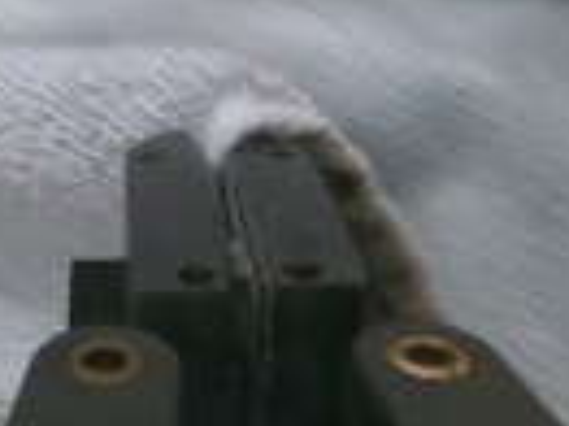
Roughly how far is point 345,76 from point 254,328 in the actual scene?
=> Around 13.4 centimeters, point to point.
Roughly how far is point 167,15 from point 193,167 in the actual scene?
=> Around 13.5 centimeters, point to point.
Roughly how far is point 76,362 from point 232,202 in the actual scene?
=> Around 3.2 centimeters, point to point.
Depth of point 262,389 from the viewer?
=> About 8.4 centimeters.
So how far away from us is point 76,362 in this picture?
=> Close to 6.9 centimeters.
